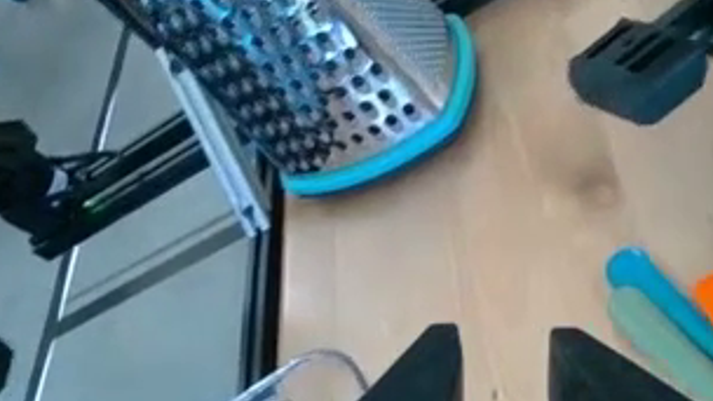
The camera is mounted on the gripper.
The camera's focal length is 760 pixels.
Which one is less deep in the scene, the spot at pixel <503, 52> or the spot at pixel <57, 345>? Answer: The spot at pixel <503, 52>.
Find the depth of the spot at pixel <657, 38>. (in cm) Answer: 29.7 centimeters.
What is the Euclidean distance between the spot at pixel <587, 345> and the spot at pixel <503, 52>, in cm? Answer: 43.8 centimeters.
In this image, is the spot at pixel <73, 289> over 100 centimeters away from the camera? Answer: Yes.
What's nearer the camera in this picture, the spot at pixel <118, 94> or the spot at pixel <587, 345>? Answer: The spot at pixel <587, 345>.
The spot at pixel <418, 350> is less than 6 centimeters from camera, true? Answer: No.
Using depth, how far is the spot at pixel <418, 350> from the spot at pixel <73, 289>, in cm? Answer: 262.0 centimeters.
